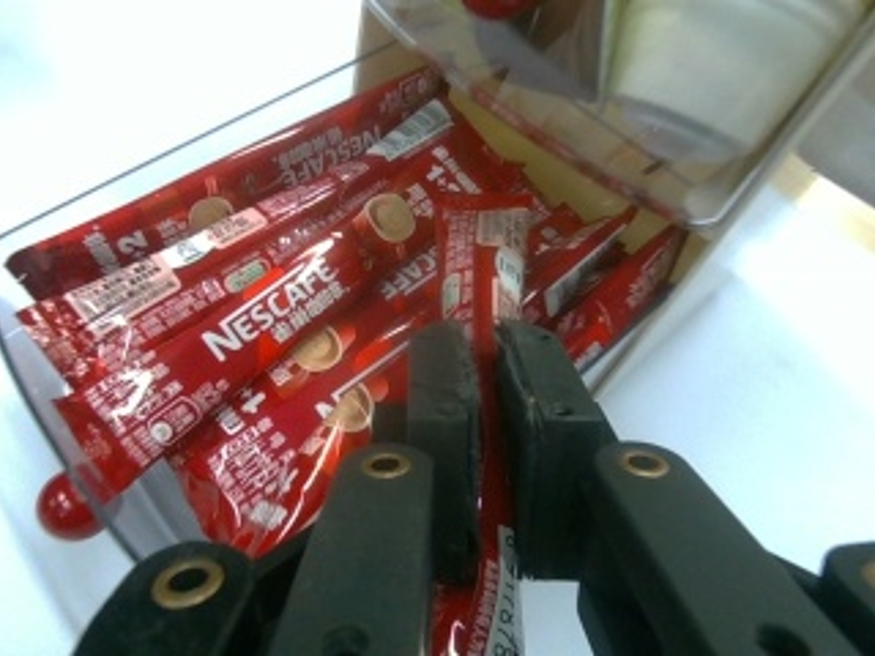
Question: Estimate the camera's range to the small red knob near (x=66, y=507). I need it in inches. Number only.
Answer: 5

